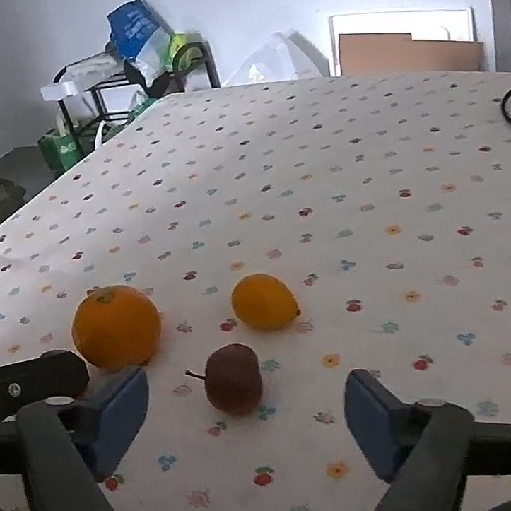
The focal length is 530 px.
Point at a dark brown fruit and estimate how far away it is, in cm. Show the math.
Position in the image: (231, 369)
Edge pixels: (233, 344), (233, 415)
Span in pixels = 415 - 344 = 71 px
Actual span: about 2.7 cm
Distance from the camera = focal length * actual span / span in pixels = 530 * 2.7 / 71 = 20.2 cm
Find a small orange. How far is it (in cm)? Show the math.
Position in the image: (263, 302)
Edge pixels: (241, 280), (286, 326)
Span in pixels = sqrt((286 - 241)^2 + (326 - 280)^2) = 64 px
Actual span: about 2.8 cm
Distance from the camera = focal length * actual span / span in pixels = 530 * 2.8 / 64 = 23.2 cm
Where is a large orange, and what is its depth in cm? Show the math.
Position in the image: (117, 325)
Edge pixels: (72, 338), (159, 317)
Span in pixels = sqrt((159 - 72)^2 + (338 - 317)^2) = 89 px
Actual span: about 3.9 cm
Distance from the camera = focal length * actual span / span in pixels = 530 * 3.9 / 89 = 23.2 cm
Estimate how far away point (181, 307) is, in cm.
25.5
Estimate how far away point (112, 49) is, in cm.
182.7
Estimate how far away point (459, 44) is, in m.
1.40
